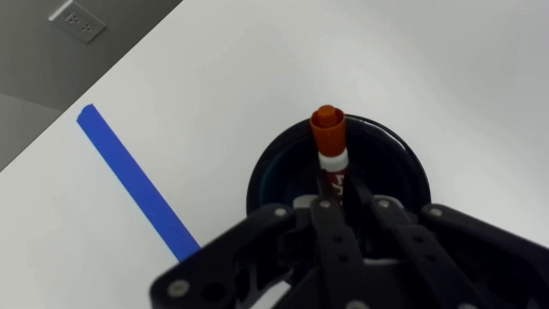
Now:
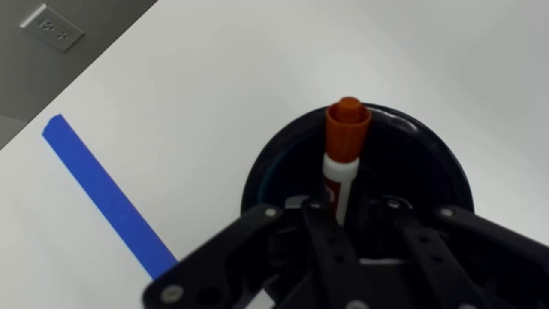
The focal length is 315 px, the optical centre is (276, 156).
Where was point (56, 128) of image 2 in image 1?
[89, 116]
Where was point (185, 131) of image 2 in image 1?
[200, 122]
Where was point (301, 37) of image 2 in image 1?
[305, 40]
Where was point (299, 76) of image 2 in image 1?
[303, 75]
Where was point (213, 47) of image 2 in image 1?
[227, 47]
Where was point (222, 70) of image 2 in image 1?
[234, 68]
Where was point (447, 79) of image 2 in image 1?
[436, 80]
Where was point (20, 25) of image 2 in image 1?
[49, 18]
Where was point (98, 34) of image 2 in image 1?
[119, 26]
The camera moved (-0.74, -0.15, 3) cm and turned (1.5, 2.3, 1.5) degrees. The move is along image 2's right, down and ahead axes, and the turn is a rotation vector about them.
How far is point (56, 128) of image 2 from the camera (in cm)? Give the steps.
Same point in image 1: (89, 116)
Lens distortion: small
With the camera's turn undone = (89, 116) rotated by (-1.5, -2.3, -1.5) degrees = (71, 129)
Disparity in x = 71 − 56 = 15 px
Pixels from centre = 71 − 276 = -205 px
Depth = (focal length × move right − pixels from centre × move ahead) / disparity = (315 × (-0.74) − (-205) × 3) / 15 = (-233.1 − (-615)) / 15 = 381.9 / 15 = 25.5 cm
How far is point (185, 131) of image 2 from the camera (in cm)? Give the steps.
Same point in image 1: (200, 122)
Lens distortion: small
With the camera's turn undone = (200, 122) rotated by (-1.5, -2.3, -1.5) degrees = (186, 132)
Disparity in x = 186 − 185 = 1 px, too small to triangulate
Depth by eye ≈ 24.7 cm
